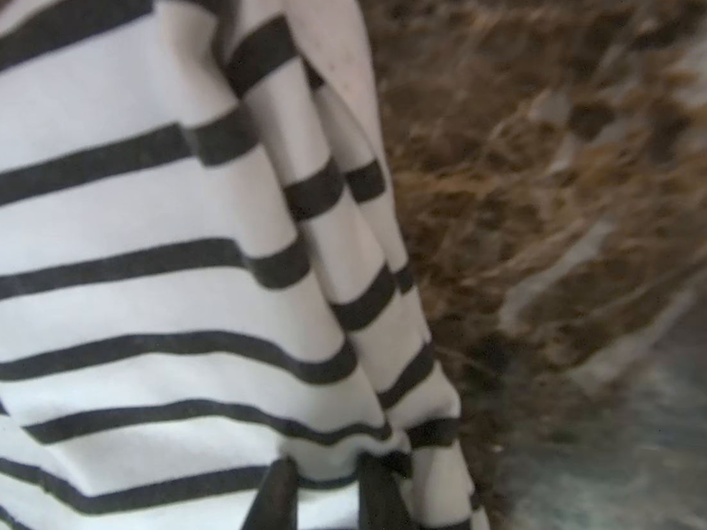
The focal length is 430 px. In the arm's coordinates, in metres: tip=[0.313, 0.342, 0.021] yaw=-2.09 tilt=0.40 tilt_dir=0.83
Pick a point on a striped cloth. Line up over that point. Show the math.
Striped cloth: at (95, 274)
Spot straight below the gripper: (328, 481)
Offset right in the image: about -0.042 m
Offset up in the image: about 0.045 m
Image right, in the arm's axes = (cos(yaw), sin(yaw)) = (cos(-2.09), sin(-2.09)) = (-0.496, -0.868)
Image up, in the arm's axes = (-sin(yaw), cos(yaw)) = (0.868, -0.496)
Move = offset right * image right + offset up * image up = -0.042 * (-0.496, -0.868) + 0.045 * (0.868, -0.496) = (0.060, 0.014) m
Target = tip + move = (0.313, 0.342) + (0.060, 0.014) = (0.373, 0.356) m
Length of the move = sqrt(0.060^2 + 0.014^2) = 0.062 m
Lined up already (within 0.02 m)? 0.062 >= 0.02, so no
